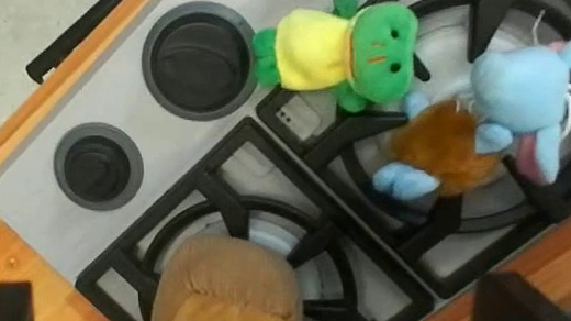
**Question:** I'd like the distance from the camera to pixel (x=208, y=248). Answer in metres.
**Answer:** approximately 0.386 metres

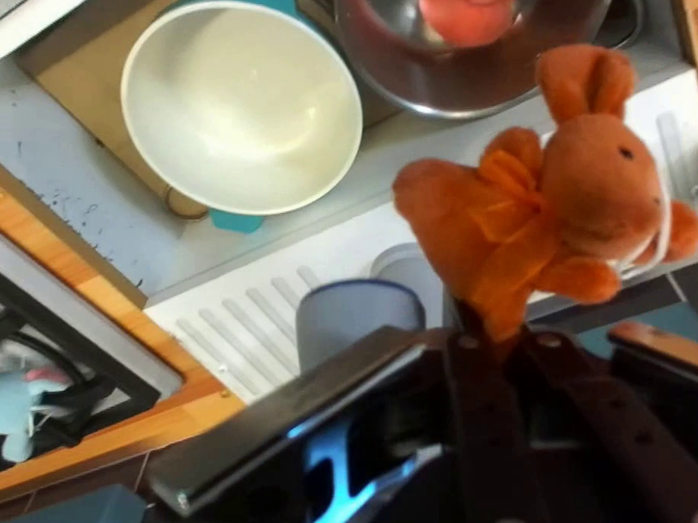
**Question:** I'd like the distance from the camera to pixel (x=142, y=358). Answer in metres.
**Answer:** approximately 0.367 metres

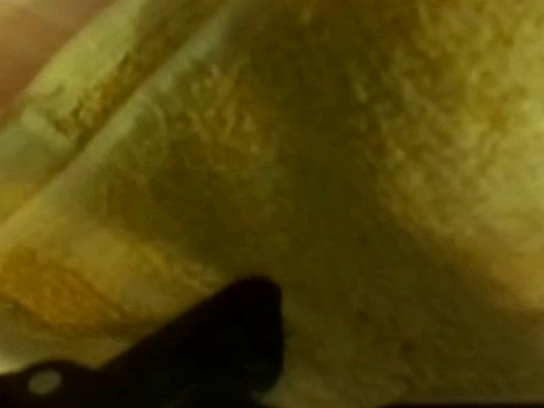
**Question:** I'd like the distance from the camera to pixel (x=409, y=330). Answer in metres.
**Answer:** approximately 0.138 metres

